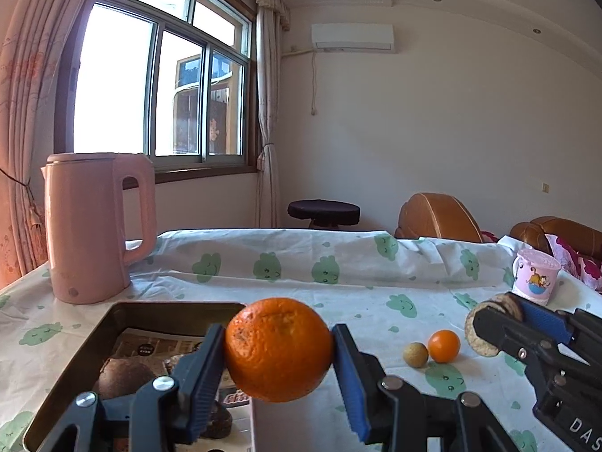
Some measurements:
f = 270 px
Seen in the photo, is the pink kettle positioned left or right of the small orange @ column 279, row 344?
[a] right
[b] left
[b]
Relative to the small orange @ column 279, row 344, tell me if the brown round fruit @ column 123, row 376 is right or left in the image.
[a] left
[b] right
[a]
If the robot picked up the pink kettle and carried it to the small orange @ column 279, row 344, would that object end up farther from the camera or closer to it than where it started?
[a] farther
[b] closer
[b]
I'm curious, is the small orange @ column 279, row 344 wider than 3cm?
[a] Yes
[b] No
[a]
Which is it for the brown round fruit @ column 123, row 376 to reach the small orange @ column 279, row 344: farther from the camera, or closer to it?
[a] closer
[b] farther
[a]
